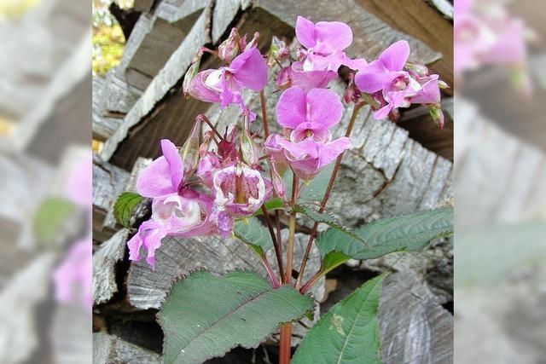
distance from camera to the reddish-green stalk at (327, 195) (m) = 0.44
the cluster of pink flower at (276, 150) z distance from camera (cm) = 40
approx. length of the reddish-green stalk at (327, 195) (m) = 0.10
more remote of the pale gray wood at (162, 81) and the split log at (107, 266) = pale gray wood
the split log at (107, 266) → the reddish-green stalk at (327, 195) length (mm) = 120
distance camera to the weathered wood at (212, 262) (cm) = 48
